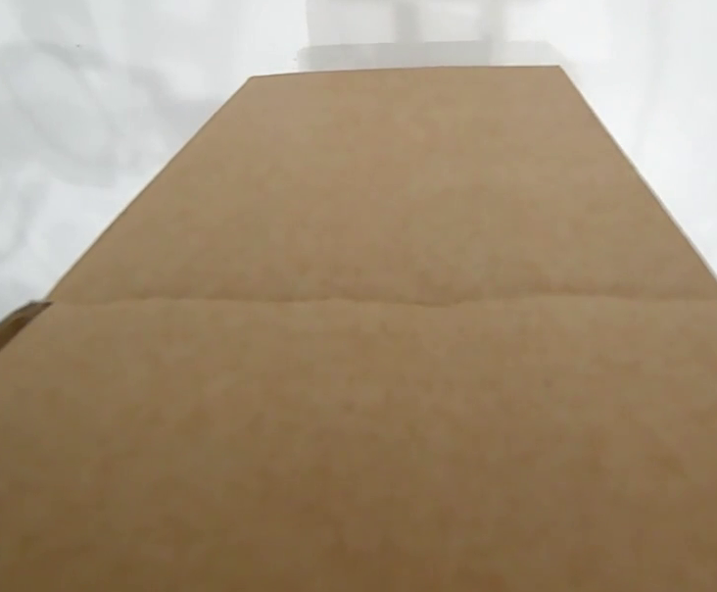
Along the viewing direction, how far away is pixel (252, 454)?
Answer: I'd estimate 3.9 cm.
What's the z-distance of pixel (192, 508) from the camera?
Answer: Maybe 3.7 cm.
I'm checking: pixel (364, 138) further than 10 cm from the camera?
Answer: no
How much distance lies between pixel (269, 77) and pixel (443, 321), point to point?
Answer: Around 8.9 cm, point to point.
Which one is closer up, pixel (1, 196) or pixel (119, 343)?
Answer: Closer: pixel (119, 343)
